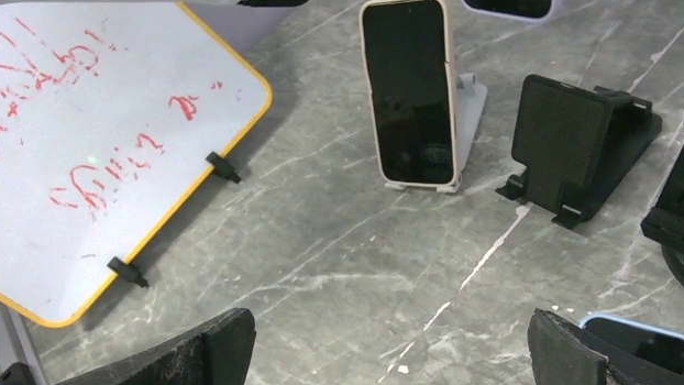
Operator: Estimate the black phone stand at pixel column 586, row 131's real width, not how big it looks in the image. Give it in millimeters. Return JSON.
Robot: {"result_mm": 97}
Operator: Let me know the depth of the black phone stand at pixel column 586, row 131. Give it in millimeters. Return JSON.
Robot: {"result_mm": 322}
